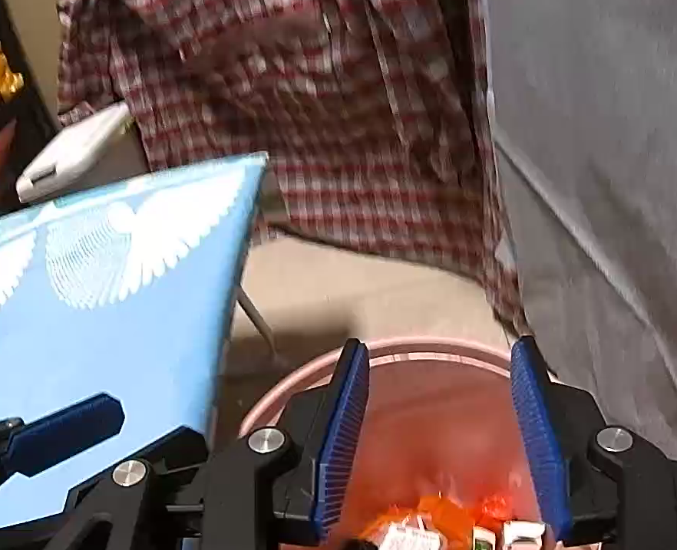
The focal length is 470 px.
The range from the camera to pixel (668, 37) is 11.6 cm.
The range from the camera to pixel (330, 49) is 55.7 cm.
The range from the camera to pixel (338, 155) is 73.2 cm.
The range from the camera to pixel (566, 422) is 8.2 cm.
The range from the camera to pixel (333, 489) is 7.8 cm.
